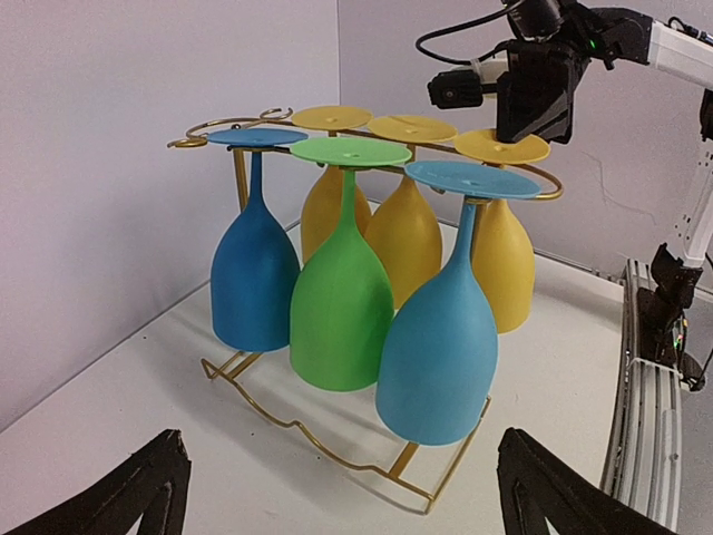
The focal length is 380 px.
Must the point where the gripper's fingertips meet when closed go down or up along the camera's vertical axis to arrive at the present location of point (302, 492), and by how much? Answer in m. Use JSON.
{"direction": "down", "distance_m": 0.203}

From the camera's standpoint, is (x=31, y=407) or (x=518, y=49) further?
(x=31, y=407)

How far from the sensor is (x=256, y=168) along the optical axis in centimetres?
27.1

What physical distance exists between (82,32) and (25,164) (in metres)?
0.191

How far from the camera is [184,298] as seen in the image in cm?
67.0

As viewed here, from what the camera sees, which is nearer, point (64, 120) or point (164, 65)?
point (64, 120)

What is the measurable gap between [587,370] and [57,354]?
82.2cm

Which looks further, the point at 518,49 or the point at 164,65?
the point at 164,65

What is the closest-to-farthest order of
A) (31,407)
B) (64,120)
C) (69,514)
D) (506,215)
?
(69,514), (506,215), (64,120), (31,407)

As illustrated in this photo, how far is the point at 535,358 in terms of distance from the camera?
1.676 feet

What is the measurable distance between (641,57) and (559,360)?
432 millimetres

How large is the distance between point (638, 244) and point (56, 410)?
3.617 feet

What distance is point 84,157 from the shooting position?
43.2 cm

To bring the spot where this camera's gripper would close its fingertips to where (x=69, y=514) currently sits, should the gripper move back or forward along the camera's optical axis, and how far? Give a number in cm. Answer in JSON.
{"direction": "back", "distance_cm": 4.5}

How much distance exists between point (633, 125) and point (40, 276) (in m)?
1.023

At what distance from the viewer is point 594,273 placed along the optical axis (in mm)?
702

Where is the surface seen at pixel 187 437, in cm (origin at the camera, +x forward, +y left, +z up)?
(41.9, 20.1, -22.4)

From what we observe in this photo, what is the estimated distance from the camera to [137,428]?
42.2cm

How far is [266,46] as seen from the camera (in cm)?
63.8

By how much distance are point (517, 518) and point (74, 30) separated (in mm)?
612

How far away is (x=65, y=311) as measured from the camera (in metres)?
0.465

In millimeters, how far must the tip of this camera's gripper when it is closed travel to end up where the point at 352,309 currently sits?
157

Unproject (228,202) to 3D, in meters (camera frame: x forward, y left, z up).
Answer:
(0.702, 0.226, 0.113)

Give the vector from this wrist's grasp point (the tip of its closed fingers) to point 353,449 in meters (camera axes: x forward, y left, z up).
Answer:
(0.318, -0.009, -0.170)

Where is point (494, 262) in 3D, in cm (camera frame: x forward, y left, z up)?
(29.7, -12.2, -0.1)

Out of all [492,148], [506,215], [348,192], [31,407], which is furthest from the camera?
[31,407]

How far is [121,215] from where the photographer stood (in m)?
0.515
